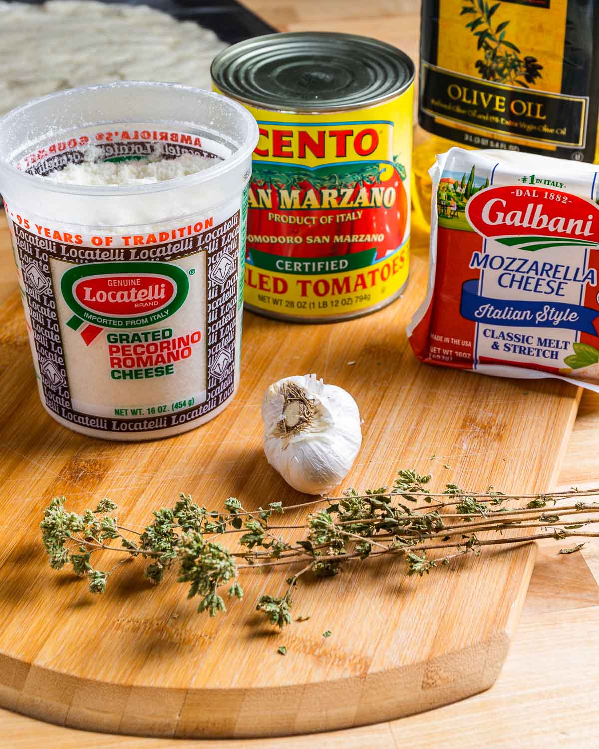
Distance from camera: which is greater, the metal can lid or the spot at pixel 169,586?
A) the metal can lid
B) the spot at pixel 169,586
A
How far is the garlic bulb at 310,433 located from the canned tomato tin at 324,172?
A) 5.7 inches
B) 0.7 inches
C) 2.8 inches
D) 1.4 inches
A
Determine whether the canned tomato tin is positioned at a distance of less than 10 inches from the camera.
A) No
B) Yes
A
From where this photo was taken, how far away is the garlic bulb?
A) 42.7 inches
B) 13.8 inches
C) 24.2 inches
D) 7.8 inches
C
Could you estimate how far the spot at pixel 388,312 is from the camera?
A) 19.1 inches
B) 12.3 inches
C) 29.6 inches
C
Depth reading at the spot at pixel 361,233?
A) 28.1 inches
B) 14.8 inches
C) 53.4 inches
A
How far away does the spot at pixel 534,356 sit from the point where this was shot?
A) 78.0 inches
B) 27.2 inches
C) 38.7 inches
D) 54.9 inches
B
